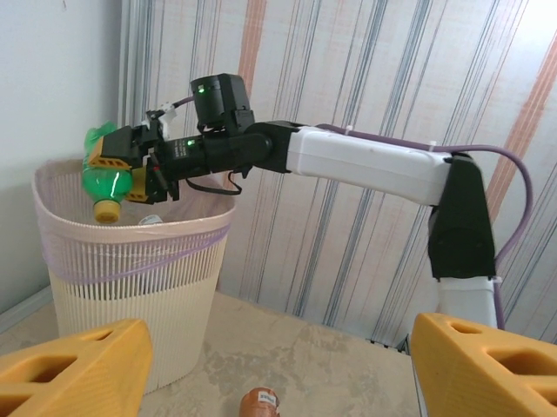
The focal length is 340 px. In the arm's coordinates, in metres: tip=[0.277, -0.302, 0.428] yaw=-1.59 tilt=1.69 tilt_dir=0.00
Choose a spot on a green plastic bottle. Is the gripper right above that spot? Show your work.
Green plastic bottle: pixel (109, 178)
Going straight down, the gripper lands: below the image
Gap right in the image ≈ -0.205 m
Gap up in the image ≈ 0.337 m
Image right, in the arm's axes = (cos(yaw), sin(yaw)) = (cos(-1.59), sin(-1.59)) = (-0.019, -1.000)
Image up, in the arm's axes = (-sin(yaw), cos(yaw)) = (1.000, -0.019)
Move = gap right * image right + gap up * image up = -0.205 * (-0.019, -1.000) + 0.337 * (1.000, -0.019) = (0.341, 0.199) m
Target = tip + move = (0.277, -0.302) + (0.341, 0.199) = (0.618, -0.103) m
Distance to move = sqrt(0.341^2 + 0.199^2) = 0.395 m
Lined up (within 0.02 m)? 0.395 >= 0.02, so no
